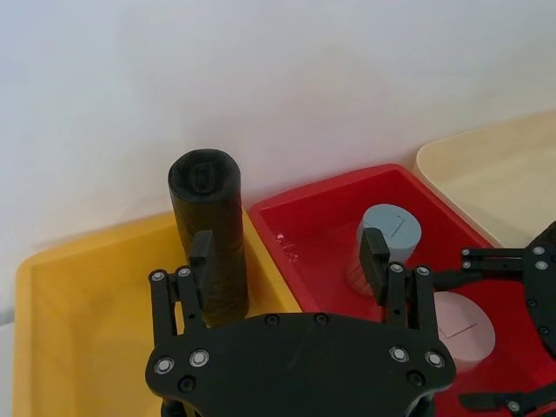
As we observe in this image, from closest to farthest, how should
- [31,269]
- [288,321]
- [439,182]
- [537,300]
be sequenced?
[288,321]
[537,300]
[31,269]
[439,182]

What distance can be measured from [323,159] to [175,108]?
15.8 centimetres

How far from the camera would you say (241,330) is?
0.115 metres

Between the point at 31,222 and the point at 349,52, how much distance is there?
27.7 centimetres

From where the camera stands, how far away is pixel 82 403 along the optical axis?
0.254 metres

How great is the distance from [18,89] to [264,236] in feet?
0.633

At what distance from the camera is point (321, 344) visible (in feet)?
0.359

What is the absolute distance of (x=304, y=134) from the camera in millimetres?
305

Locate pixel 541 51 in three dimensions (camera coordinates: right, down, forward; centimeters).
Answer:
(30.2, -18.0, 38.7)

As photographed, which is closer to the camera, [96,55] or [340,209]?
[96,55]

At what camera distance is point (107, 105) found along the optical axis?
21.1 cm

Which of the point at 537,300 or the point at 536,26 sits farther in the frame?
the point at 536,26

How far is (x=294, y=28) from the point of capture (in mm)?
238

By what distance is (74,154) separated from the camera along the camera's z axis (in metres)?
0.224

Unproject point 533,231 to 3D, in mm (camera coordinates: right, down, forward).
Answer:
(316, 27, 417)

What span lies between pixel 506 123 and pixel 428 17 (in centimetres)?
24.2

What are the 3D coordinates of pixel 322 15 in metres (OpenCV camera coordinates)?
(0.032, -0.138, 0.241)

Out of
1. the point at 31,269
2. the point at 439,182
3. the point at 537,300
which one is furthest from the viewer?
the point at 439,182

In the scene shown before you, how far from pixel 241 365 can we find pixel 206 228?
104 mm

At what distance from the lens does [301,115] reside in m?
0.290

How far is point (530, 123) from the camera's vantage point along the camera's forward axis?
0.472 meters

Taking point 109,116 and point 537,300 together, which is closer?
point 537,300

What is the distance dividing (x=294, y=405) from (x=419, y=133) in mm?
356
